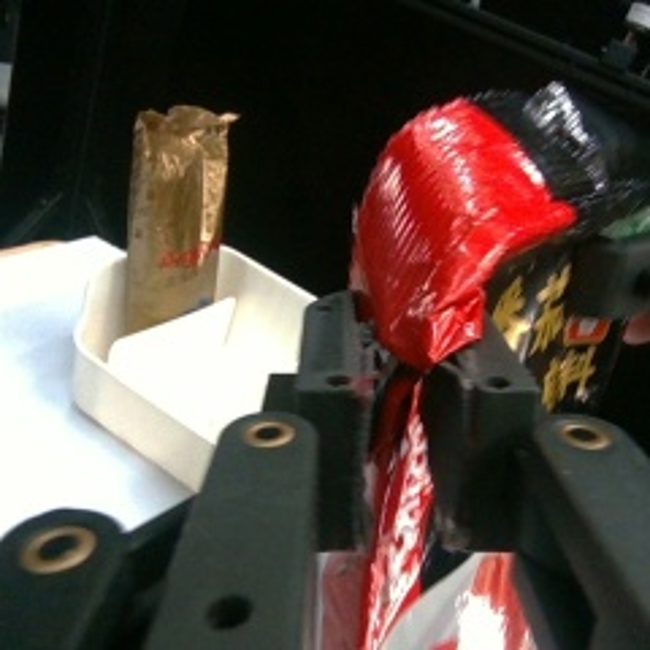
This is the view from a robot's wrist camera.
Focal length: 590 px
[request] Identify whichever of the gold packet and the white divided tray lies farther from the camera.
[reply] The white divided tray is farther.
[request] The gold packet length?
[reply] Probably 136 mm.
